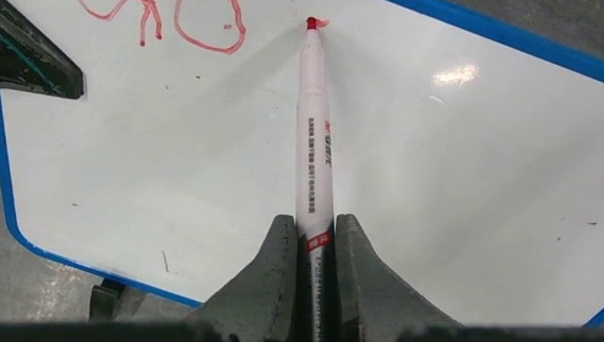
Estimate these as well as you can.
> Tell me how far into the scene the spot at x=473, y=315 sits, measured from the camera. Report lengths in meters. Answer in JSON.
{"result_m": 0.257}
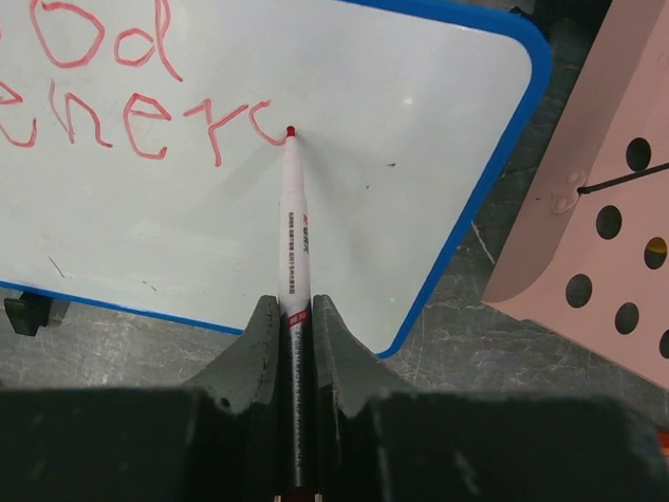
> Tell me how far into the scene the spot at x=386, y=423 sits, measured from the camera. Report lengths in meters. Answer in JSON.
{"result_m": 0.033}
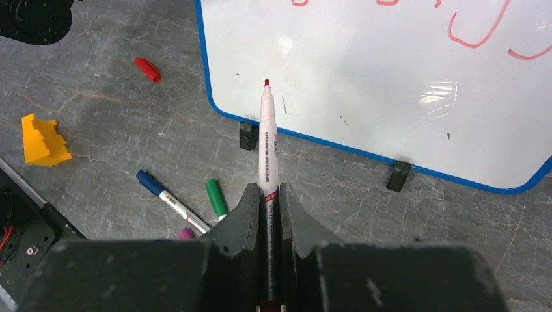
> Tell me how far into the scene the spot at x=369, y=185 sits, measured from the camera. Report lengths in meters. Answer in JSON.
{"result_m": 0.279}
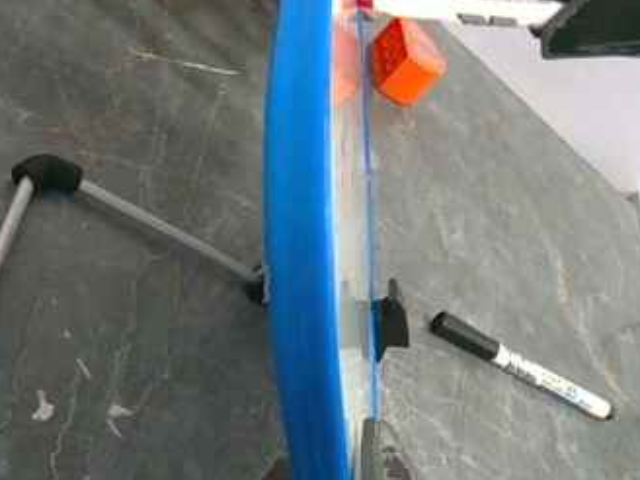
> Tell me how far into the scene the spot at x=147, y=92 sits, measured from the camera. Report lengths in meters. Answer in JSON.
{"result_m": 0.393}
